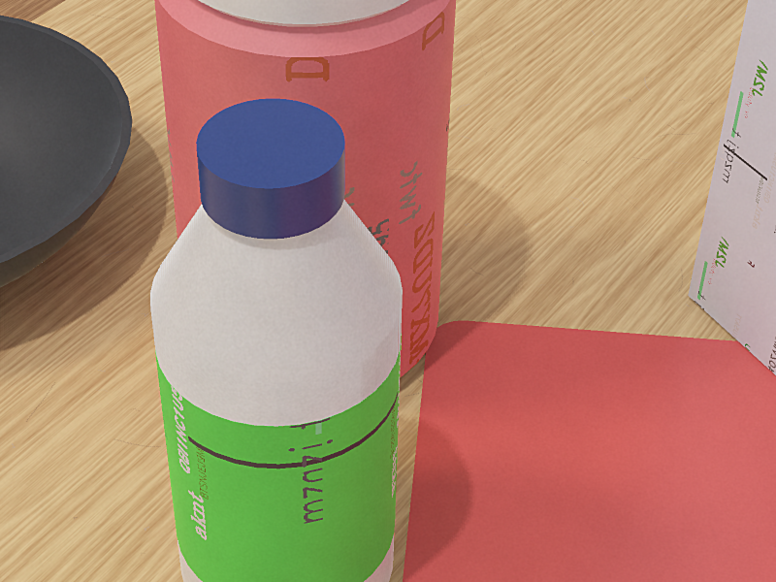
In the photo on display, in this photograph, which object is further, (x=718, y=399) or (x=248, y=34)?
(x=718, y=399)

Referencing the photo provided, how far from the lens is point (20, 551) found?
0.405 meters

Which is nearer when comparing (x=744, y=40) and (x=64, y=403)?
(x=744, y=40)

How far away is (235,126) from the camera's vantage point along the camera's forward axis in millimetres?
318

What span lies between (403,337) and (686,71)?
0.197 metres

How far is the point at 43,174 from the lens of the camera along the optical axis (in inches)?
20.05

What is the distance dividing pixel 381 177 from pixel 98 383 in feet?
0.381

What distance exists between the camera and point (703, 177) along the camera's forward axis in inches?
20.71

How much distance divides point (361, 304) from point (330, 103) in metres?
0.063

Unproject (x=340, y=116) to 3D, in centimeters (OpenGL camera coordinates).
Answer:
(-1.1, 4.2, -37.1)

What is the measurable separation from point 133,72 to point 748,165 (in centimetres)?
23.8

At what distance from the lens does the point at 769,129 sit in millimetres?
419

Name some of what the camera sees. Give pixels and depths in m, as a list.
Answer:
- bottle (278, 360): 0.321 m

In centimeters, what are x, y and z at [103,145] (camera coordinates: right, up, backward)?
(-9.0, 4.6, -49.2)

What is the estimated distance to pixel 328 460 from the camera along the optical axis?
1.122 ft

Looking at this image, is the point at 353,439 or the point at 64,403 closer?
the point at 353,439

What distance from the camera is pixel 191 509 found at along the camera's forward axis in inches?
14.30

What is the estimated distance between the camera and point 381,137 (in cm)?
38.0
